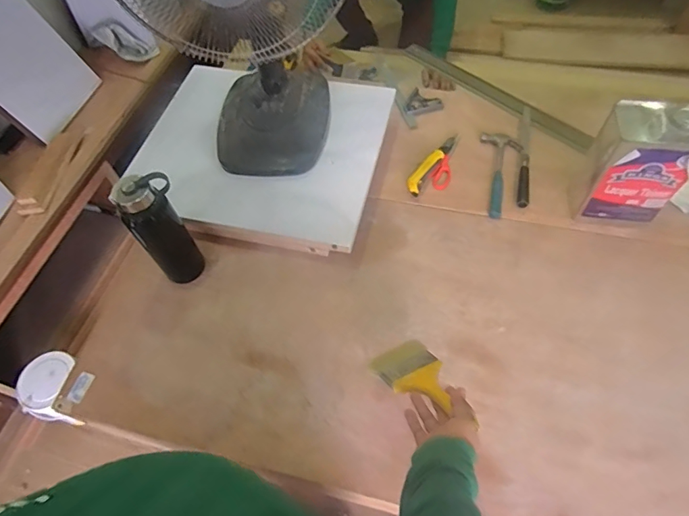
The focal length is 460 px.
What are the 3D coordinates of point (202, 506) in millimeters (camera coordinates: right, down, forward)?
(-93, 164, 300)

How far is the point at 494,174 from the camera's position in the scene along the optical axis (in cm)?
103.2

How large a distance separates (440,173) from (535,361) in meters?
0.451

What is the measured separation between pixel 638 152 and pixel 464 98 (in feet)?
1.535

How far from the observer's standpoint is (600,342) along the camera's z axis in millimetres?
846

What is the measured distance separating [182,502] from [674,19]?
2.768 m

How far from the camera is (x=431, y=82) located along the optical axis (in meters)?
1.574

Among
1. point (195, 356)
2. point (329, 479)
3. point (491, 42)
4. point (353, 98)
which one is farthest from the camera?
point (491, 42)

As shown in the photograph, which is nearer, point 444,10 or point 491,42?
point 444,10

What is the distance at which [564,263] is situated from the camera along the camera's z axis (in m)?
0.926

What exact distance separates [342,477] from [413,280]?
0.385 m

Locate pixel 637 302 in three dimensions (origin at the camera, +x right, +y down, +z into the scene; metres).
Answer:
(0.567, 0.086, 0.884)

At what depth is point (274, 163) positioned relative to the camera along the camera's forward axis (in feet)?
3.172

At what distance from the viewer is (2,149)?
149.3cm

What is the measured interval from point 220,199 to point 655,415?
2.925 ft

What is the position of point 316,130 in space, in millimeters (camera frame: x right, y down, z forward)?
(-61, -276, 988)

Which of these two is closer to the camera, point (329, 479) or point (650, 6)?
point (329, 479)

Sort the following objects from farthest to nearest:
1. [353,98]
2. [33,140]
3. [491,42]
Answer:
[491,42]
[33,140]
[353,98]

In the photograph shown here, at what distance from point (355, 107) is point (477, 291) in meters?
0.491

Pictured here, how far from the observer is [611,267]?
3.003 feet

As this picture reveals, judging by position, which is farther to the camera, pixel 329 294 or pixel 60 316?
pixel 60 316

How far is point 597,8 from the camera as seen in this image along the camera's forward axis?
220.2 cm

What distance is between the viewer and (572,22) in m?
2.143
